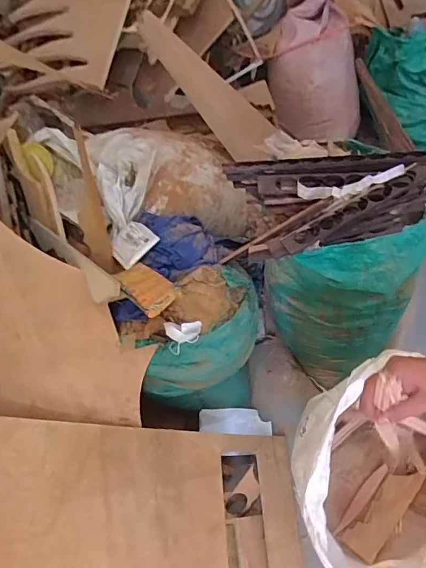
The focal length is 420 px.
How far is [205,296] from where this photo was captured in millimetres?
1063

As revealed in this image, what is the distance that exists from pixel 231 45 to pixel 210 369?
125.5 cm

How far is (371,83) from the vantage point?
167.6cm

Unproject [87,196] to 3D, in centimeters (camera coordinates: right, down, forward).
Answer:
(-28.9, -20.0, 123.0)

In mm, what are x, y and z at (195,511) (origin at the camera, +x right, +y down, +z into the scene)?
(-34, 561, 986)

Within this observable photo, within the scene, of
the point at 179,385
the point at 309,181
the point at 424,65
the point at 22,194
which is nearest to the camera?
the point at 309,181

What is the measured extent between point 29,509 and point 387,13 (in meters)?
2.101

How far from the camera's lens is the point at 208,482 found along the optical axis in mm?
1033

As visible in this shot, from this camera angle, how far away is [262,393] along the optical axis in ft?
4.313

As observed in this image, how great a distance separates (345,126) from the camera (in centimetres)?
169.0

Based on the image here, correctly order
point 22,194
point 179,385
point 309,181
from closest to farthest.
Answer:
1. point 309,181
2. point 179,385
3. point 22,194

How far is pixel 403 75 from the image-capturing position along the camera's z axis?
1.590m

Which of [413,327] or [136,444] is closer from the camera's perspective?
[136,444]

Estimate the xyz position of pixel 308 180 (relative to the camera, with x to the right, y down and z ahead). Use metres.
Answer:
(0.225, -0.216, 0.957)

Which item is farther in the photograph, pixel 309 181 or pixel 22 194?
pixel 22 194

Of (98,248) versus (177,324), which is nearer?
(177,324)

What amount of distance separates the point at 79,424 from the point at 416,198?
34.36 inches

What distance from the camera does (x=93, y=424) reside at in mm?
976

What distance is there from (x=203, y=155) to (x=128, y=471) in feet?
2.904

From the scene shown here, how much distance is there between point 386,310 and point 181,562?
2.596 feet

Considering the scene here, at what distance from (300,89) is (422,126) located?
0.501m

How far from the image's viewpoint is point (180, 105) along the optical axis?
5.414ft

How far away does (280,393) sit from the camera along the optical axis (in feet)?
4.298
